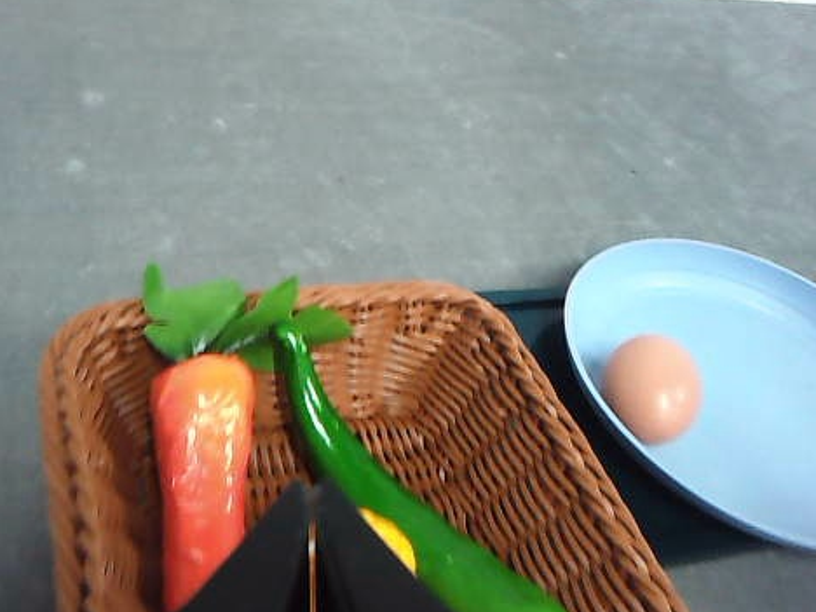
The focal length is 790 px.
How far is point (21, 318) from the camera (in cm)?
38.4
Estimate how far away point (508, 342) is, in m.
0.341
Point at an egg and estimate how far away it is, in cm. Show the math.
Pixel: (651, 380)
Edge pixels: (623, 343), (686, 427)
Size in the image = sqrt((686 - 623)^2 + (427 - 343)^2) = 105 px
Real size: about 4.8 cm
Depth = focal length * real size / size in the image = 790 * 4.8 / 105 = 36.1 cm
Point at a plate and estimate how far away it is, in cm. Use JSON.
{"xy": [766, 457], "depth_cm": 40.3}
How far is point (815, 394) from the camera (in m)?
0.442
